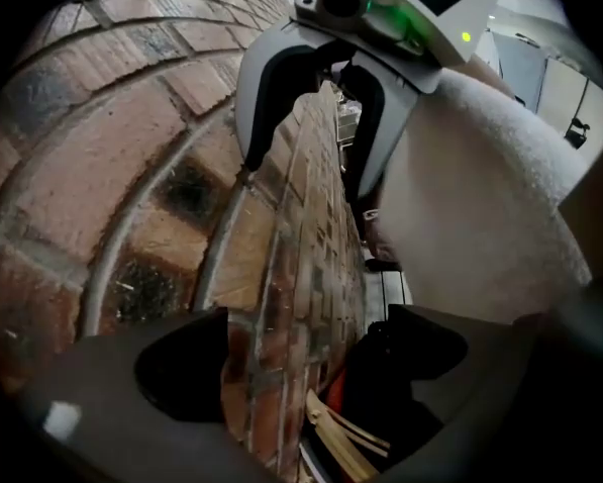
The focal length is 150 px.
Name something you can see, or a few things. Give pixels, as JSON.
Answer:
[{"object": "brick wall", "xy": [106, 131]}]

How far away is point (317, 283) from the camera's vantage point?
0.289 metres

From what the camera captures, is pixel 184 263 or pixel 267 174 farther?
pixel 267 174

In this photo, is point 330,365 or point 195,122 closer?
point 195,122

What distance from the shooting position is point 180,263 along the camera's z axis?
8.2 cm

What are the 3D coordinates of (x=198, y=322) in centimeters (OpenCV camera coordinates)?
(-5.4, 4.2, 6.6)

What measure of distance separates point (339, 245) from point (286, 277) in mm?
358

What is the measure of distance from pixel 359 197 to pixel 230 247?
0.110m

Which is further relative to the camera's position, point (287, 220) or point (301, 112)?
point (301, 112)

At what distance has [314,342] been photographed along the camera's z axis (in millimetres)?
244

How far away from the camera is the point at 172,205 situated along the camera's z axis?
0.262 feet

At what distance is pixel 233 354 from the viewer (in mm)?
104

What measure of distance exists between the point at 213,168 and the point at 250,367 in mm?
178

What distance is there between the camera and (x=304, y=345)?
8.28 inches

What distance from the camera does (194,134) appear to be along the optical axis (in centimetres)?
9.0

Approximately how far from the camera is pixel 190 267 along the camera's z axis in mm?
88

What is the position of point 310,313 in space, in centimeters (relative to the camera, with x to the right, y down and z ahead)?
(1.5, 12.3, 24.5)

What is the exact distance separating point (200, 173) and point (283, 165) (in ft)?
0.481
